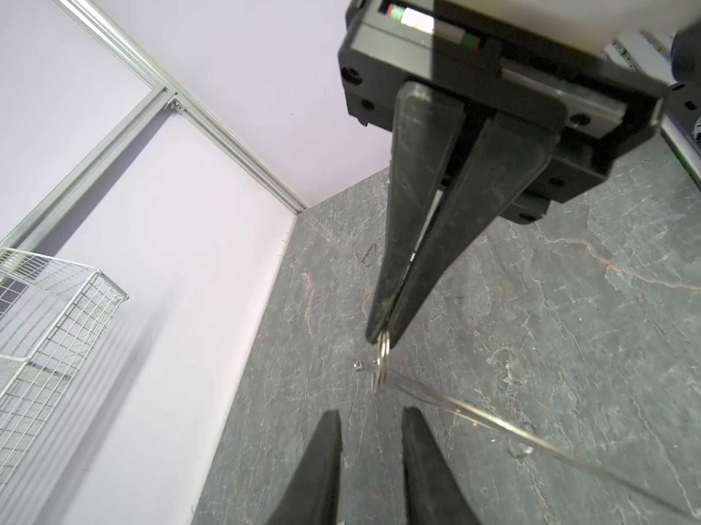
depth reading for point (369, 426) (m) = 0.376
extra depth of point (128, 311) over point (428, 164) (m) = 0.460
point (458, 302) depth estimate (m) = 0.383
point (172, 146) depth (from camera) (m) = 0.670
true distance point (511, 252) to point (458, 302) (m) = 0.090
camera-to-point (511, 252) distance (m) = 0.369
